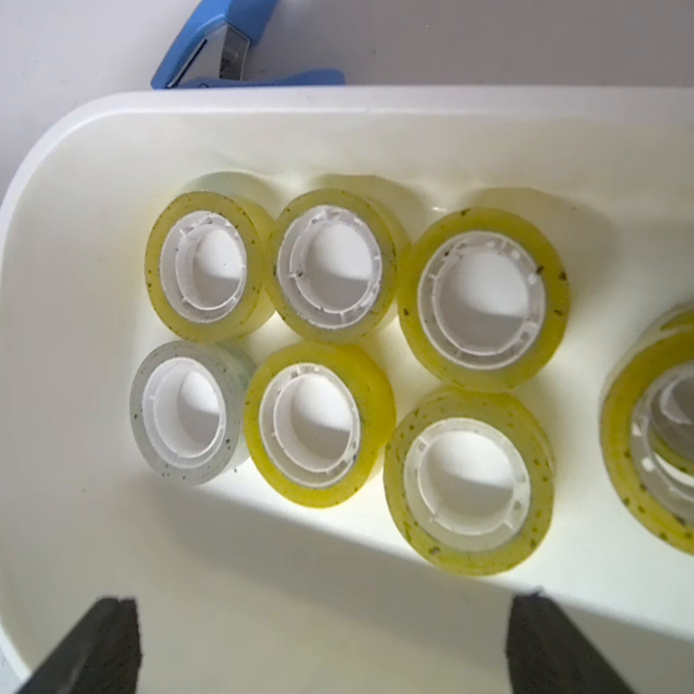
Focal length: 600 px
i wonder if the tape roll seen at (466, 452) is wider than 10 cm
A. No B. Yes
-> A.
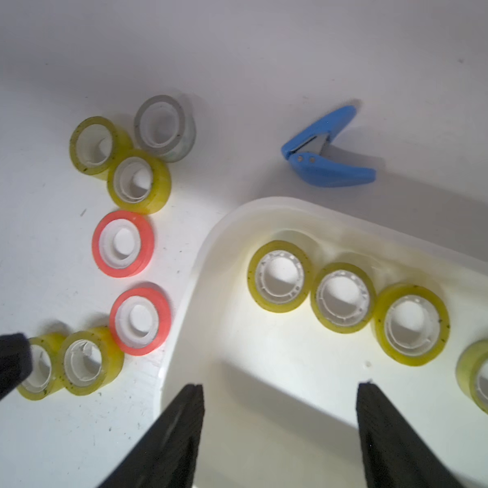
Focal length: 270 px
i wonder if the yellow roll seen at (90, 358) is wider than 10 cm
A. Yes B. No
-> B.
